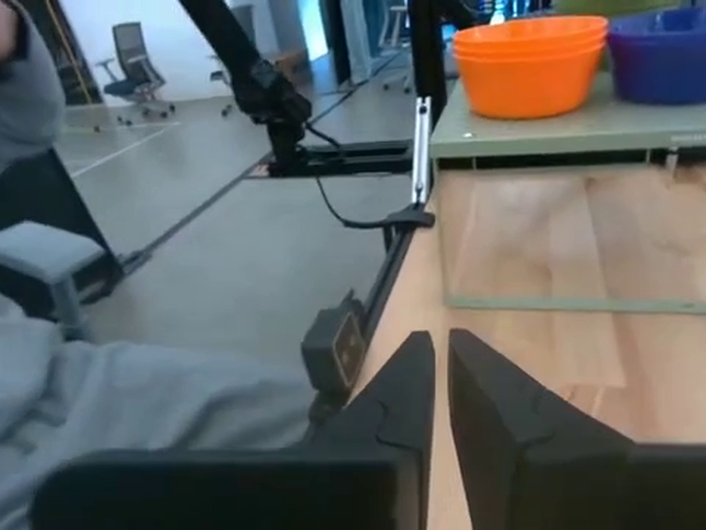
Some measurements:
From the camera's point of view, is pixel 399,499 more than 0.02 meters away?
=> yes
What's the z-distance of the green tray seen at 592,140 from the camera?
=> 0.32 meters
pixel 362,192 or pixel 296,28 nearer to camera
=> pixel 362,192
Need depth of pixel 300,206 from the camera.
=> 2.89 meters
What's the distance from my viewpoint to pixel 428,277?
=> 0.48 meters
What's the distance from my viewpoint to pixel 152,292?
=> 2.35 meters
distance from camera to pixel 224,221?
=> 2.92 meters
